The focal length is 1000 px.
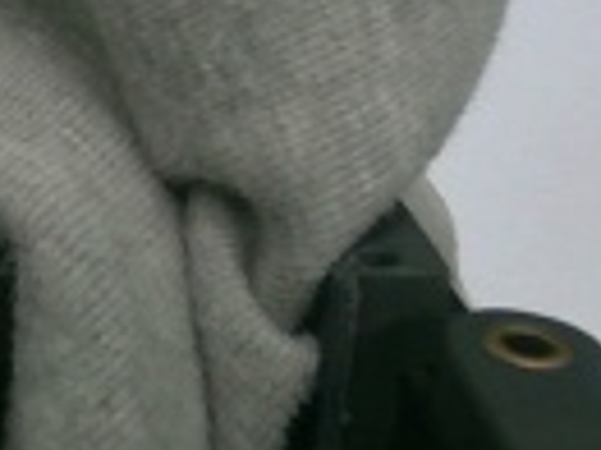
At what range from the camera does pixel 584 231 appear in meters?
0.43

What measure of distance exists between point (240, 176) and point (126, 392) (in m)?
0.02

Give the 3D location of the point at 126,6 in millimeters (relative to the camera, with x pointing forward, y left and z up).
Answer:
(80, 14, 18)

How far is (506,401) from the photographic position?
7.4 centimetres

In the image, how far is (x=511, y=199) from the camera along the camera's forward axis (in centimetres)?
42.8

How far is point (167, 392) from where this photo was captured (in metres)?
0.08

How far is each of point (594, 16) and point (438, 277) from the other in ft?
1.47

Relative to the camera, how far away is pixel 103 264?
0.08m

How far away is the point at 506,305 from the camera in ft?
1.31

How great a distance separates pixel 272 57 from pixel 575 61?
0.42 meters

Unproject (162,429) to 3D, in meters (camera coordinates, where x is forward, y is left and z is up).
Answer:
(0.080, 0.011, -0.016)

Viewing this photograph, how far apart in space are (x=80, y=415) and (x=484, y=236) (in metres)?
0.35

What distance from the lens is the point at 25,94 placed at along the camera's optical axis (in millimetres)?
83

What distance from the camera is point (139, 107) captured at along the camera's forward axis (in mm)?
84

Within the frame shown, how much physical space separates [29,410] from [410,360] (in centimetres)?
3.0

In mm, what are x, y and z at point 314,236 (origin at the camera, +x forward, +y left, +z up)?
(86, -1, -1)

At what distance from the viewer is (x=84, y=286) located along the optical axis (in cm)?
7.9
